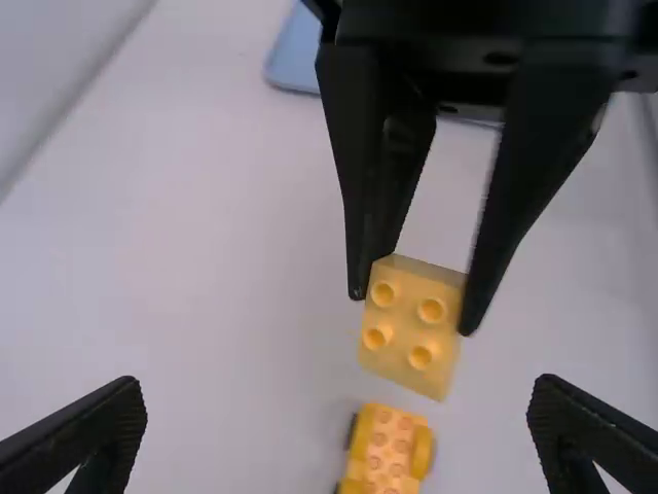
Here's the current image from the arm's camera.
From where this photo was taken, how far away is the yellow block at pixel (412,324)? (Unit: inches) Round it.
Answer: 5 in
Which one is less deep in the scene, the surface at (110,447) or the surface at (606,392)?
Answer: the surface at (110,447)
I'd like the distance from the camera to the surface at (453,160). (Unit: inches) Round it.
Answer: 18 in
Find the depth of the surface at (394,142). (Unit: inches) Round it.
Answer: 5 in
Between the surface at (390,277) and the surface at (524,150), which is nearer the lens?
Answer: the surface at (524,150)
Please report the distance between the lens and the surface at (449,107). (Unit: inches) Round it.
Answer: 6 in
